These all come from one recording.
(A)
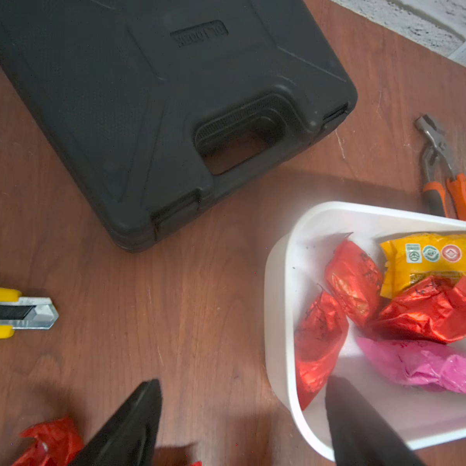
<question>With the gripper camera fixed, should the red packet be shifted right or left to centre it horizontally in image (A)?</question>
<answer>Left</answer>
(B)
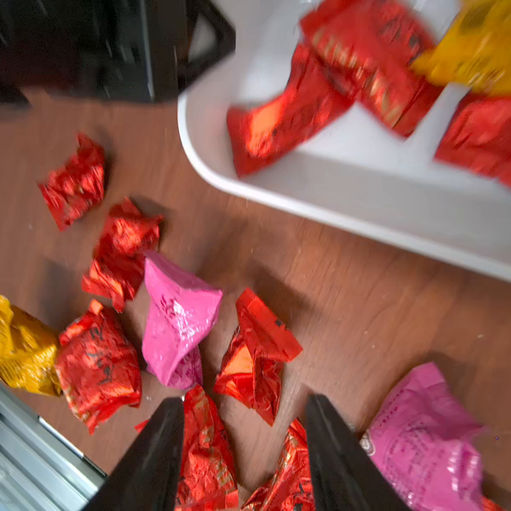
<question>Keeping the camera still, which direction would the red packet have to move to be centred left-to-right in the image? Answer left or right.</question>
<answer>Right</answer>
